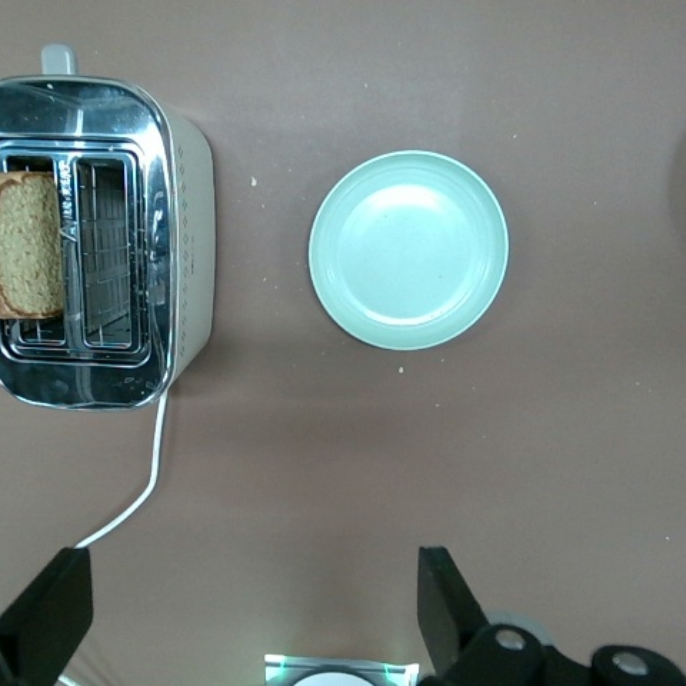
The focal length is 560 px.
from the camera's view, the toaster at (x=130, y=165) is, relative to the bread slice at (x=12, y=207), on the right.
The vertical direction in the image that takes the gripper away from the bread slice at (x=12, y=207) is down.
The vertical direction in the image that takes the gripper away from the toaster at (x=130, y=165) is down.
